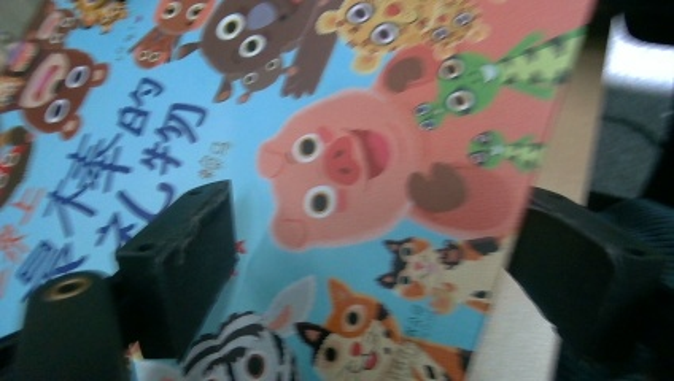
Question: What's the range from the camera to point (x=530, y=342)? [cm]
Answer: 13.2

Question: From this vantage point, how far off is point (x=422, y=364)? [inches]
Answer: 3.6

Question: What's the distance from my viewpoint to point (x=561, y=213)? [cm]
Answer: 7.6

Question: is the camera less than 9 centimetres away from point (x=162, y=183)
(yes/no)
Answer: No

